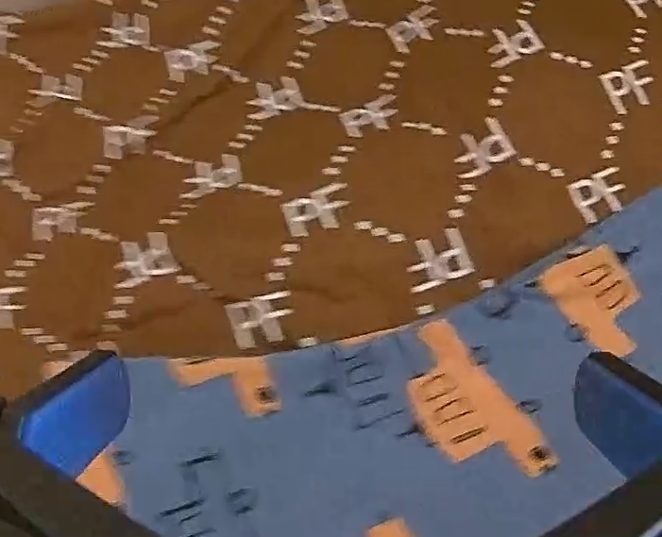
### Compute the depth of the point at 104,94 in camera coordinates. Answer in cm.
44.9 cm

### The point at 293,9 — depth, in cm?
46.6 cm

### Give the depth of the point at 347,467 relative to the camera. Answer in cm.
32.0 cm

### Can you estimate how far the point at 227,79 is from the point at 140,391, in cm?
21.9 cm

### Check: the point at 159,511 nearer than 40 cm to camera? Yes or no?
yes

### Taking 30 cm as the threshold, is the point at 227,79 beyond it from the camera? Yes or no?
yes

